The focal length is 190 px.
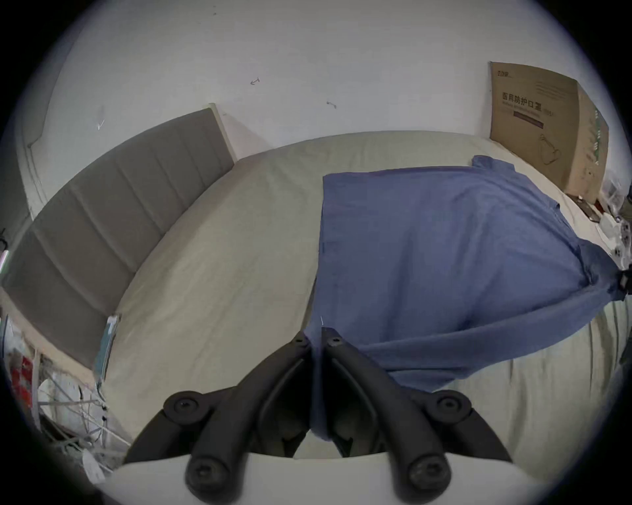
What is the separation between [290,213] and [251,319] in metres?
0.22

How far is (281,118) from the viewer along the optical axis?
0.77m

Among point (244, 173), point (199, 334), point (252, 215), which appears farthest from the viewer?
point (244, 173)

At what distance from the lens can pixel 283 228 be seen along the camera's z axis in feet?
1.10

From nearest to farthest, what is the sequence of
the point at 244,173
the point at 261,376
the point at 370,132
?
the point at 261,376 → the point at 244,173 → the point at 370,132

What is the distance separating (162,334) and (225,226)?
0.27 metres

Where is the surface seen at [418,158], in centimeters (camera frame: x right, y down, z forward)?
(29.9, -27.7, 45.0)

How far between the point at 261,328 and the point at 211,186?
0.71 m

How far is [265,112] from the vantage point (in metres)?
0.75

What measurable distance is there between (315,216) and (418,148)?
0.49 metres

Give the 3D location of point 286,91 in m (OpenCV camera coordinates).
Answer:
(-0.144, -0.776, 0.668)

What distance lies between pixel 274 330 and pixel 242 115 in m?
1.04

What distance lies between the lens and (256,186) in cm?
51.9

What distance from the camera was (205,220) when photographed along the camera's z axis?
453 millimetres

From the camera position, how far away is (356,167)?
1.519ft

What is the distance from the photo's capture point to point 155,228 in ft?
1.48

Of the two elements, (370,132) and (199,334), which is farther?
(370,132)

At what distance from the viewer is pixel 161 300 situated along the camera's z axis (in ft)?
0.90

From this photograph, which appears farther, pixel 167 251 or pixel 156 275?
pixel 167 251

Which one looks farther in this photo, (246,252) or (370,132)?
(370,132)

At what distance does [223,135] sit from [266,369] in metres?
1.10

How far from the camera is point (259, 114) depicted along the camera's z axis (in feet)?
2.49

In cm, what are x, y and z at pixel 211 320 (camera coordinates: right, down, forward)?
(-14.8, 9.5, 22.8)
